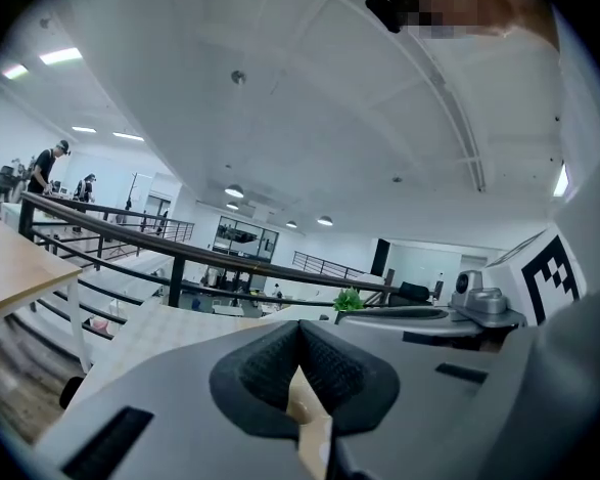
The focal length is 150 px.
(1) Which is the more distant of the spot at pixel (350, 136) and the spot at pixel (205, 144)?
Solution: The spot at pixel (205, 144) sits farther back.
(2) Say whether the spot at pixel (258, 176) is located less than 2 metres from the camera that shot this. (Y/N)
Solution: N
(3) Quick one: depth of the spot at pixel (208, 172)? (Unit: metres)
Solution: Roughly 4.13 metres.
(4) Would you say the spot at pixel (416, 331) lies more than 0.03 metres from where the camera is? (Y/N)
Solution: Y
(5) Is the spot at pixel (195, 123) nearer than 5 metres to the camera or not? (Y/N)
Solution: Y
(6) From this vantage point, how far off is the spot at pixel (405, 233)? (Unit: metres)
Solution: The spot at pixel (405, 233) sits about 3.94 metres away.
